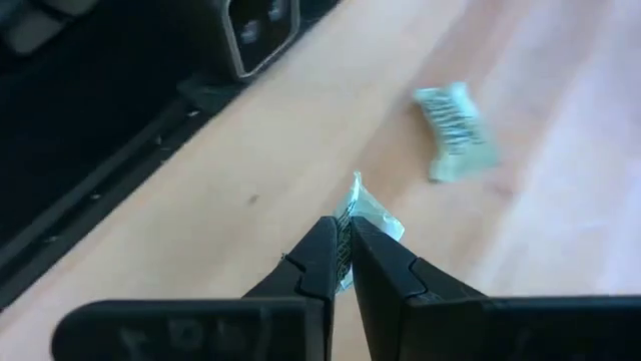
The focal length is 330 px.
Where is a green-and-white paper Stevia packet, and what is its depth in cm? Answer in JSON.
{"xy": [466, 155], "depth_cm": 15.9}
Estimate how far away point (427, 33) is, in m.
0.195
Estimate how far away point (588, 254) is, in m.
0.151
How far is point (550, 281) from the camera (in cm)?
14.5
